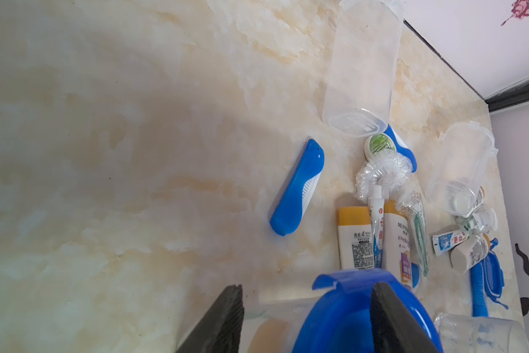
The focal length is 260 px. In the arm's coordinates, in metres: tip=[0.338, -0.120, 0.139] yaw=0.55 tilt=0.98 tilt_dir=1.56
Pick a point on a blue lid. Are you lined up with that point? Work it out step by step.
Blue lid: at (331, 341)
Going straight down, the gripper lands at: (303, 299)
Offset right in the picture ~ 0.001 m
Offset up in the picture ~ -0.009 m
Picture right, in the arm's axes = (cos(yaw), sin(yaw)) = (cos(0.55), sin(0.55)) = (0.853, 0.523)
Picture up, in the arm's axes = (-sin(yaw), cos(yaw)) = (-0.523, 0.853)
Move = offset right * picture right + offset up * picture up = 0.001 * (0.853, 0.523) + (-0.009) * (-0.523, 0.853) = (0.006, -0.007) m
Goal = tip + move = (0.338, -0.120) + (0.006, -0.007) = (0.344, -0.127) m
Distance to move = sqrt(0.006**2 + (-0.007)**2) = 0.009 m
Lined up (within 0.02 m)? 0.009 < 0.02, so yes
